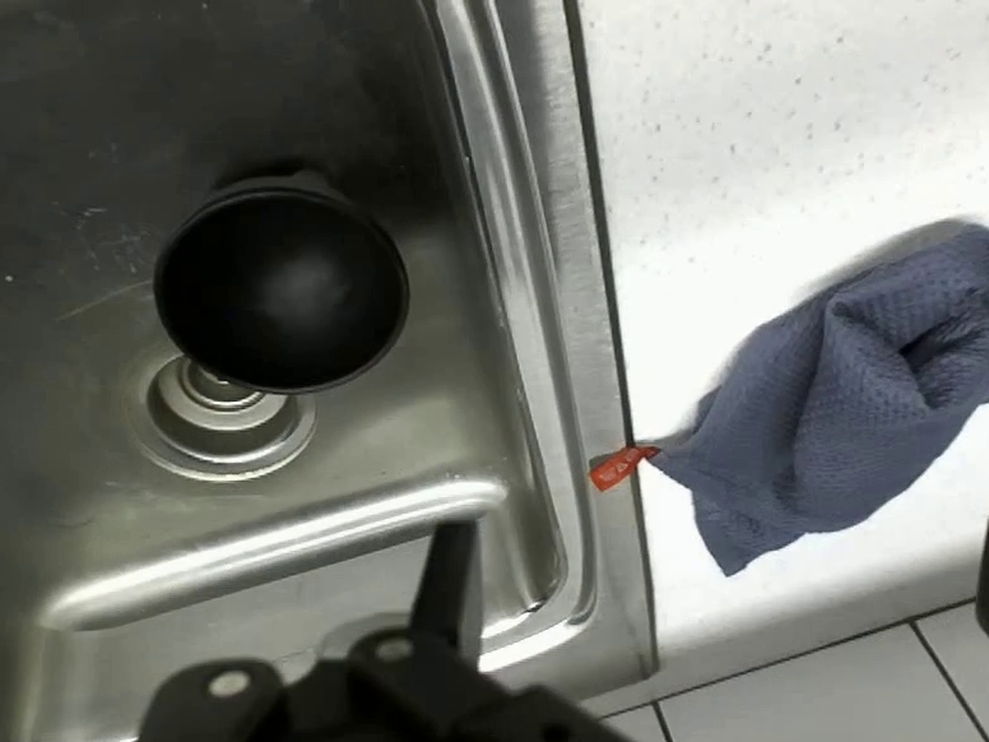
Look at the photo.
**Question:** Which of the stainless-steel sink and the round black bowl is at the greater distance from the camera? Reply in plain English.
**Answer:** Comparing how far the stainless-steel sink and the round black bowl are from the camera, the farther is the round black bowl.

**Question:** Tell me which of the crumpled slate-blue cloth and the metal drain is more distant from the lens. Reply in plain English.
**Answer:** Measured from the camera, the farther of the crumpled slate-blue cloth and the metal drain is the metal drain.

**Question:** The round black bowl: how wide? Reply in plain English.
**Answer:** A grasp on the round black bowl requires a jaw opening of about 118 millimeters.

